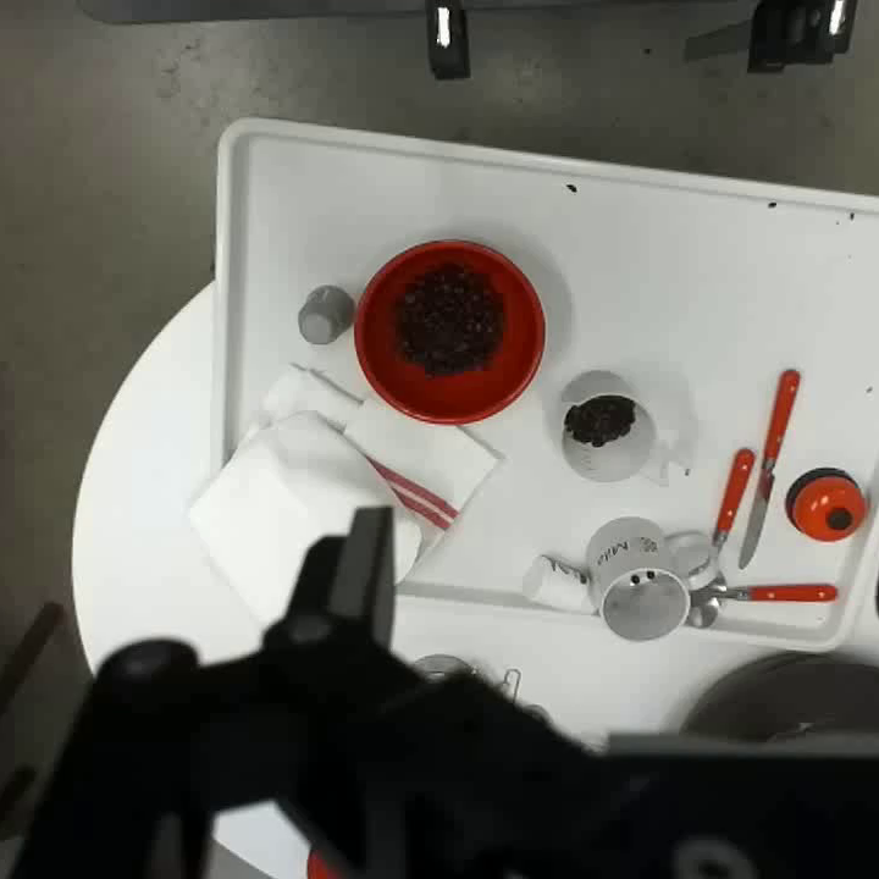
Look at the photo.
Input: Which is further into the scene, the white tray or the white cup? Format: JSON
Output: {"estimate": "white cup"}
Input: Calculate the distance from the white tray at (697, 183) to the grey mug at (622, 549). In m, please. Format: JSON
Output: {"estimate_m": 0.344}
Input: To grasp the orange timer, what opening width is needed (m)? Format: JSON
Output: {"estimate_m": 0.067}
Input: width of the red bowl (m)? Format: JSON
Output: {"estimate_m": 0.169}
